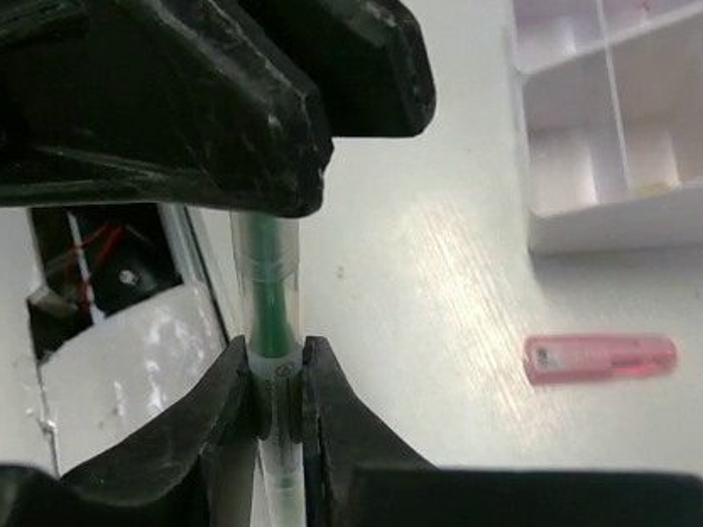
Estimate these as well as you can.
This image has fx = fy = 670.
Is it the case that the pink marker at (600, 355) lies farther from the camera than the thin green pen at (271, 296)? (yes/no) Yes
Please estimate how far the box at (631, 220) lies from the pink marker at (600, 355). (Unit: mm) 85 millimetres or so.
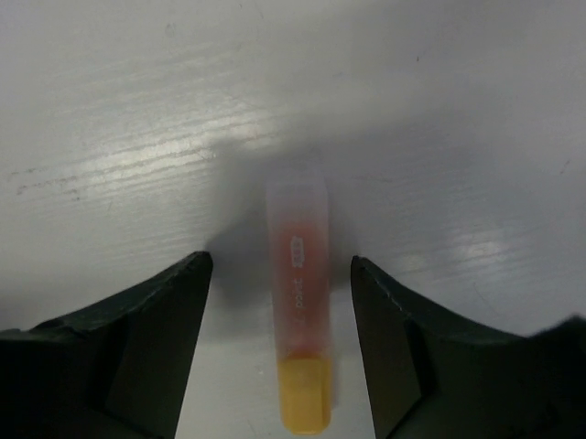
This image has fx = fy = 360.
Is it the case that pixel (474, 273) lies farther from the camera than pixel (183, 48)? (yes/no) Yes
Please estimate how far the orange-yellow marker at (298, 302) lies from pixel (183, 48). (Unit: mm) 107 millimetres or so.
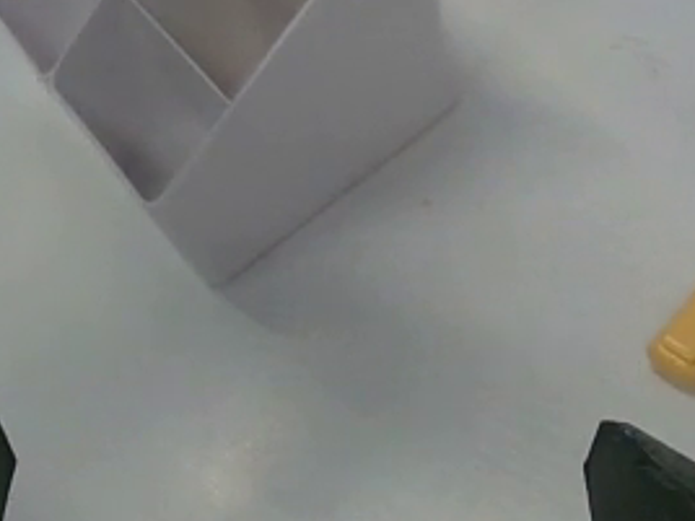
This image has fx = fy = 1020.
Is it the case that pixel (164, 138) lies farther from the camera than pixel (512, 457)? (yes/no) Yes
Please estimate how far pixel (164, 138) lies from the box at (322, 92). (Unit: mm) 118 millimetres or so.
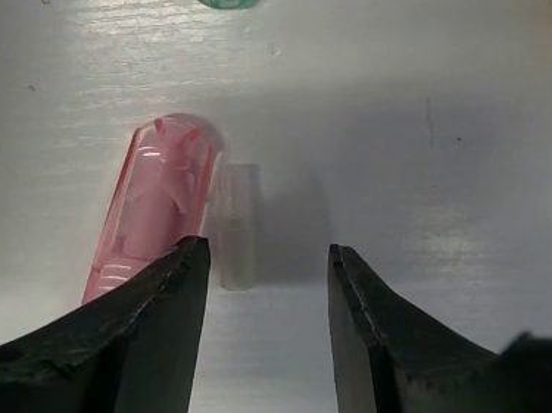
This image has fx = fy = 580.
Please estimate how far pixel (281, 125) lies from the pink marker at (158, 202). (Unit: mm) 38 millimetres or so.
